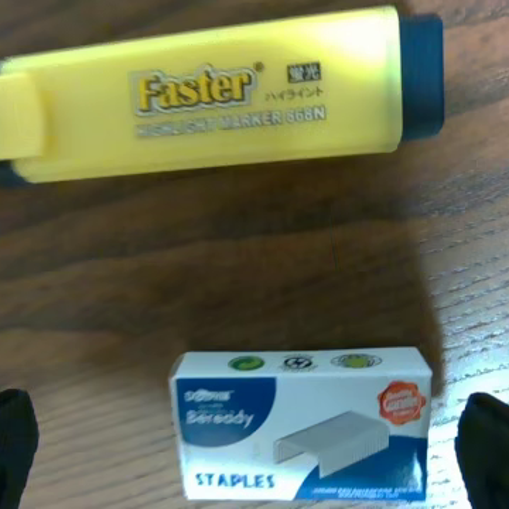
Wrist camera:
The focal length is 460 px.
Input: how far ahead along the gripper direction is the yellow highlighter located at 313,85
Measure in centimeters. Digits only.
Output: 1.7
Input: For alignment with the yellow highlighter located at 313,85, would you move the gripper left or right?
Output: right
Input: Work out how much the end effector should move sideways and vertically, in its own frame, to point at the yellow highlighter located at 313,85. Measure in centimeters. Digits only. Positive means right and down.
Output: (1.4, -6.3)
